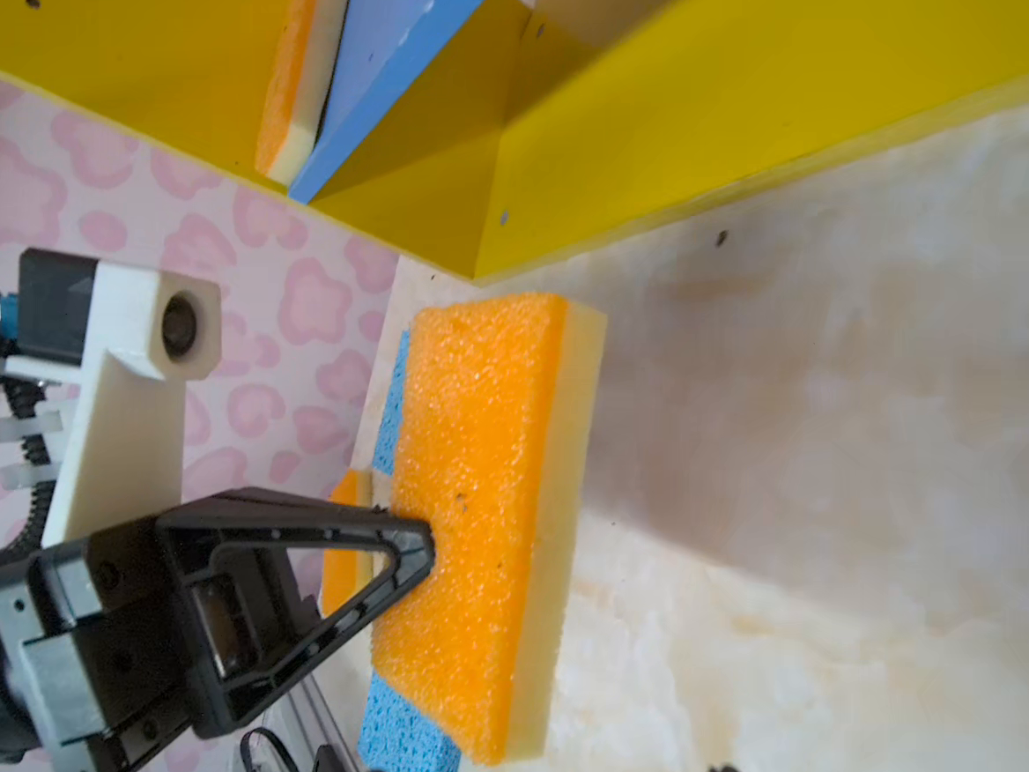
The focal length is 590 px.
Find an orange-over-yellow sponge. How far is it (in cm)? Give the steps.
Pixel: (499, 387)
Edges: (451, 737), (512, 296)
Size in the image = √((512 - 451)² + (737 - 296)²) = 445 px
Actual size ≈ 11.5 cm
Depth = focal length · actual size / size in the image = 590 · 11.5 / 445 = 15.2 cm
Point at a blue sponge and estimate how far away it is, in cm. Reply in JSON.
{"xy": [405, 746], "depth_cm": 38.3}
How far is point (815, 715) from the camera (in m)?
0.19
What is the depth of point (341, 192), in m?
0.38
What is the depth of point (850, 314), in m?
0.21
